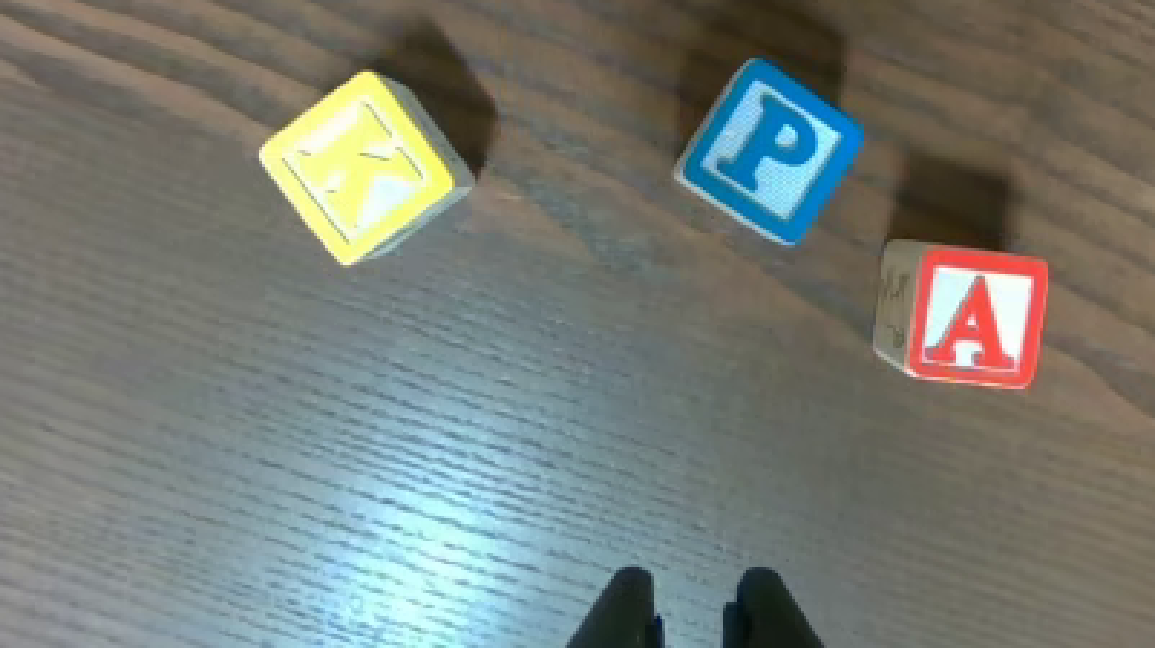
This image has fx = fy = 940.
the blue-lettered cube seen at 773,148 width (real) = 3.1 cm
measured distance the yellow cube seen at 364,162 to the blue-lettered cube seen at 773,148 = 8.5 cm
